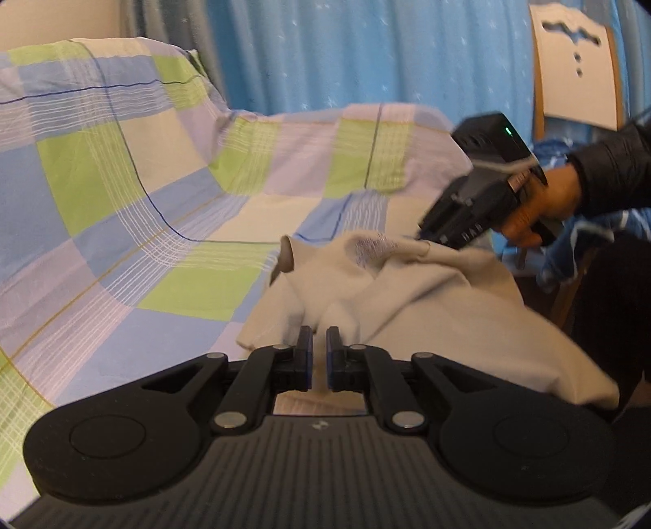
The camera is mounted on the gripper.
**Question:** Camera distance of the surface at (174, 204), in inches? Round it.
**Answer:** 20 in

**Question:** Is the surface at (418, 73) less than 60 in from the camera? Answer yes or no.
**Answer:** Yes

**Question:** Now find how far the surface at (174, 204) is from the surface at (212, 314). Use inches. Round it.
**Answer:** 11 in

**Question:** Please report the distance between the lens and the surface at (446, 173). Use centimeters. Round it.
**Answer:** 56 cm

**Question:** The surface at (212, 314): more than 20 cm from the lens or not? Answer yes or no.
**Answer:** Yes

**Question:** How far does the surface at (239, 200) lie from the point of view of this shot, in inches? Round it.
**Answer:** 24 in

